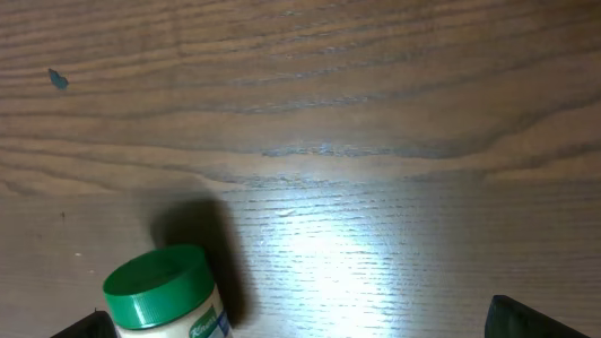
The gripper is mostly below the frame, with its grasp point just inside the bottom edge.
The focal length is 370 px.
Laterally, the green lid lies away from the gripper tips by 7.5cm to the left.
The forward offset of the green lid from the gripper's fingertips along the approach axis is 9.7cm.
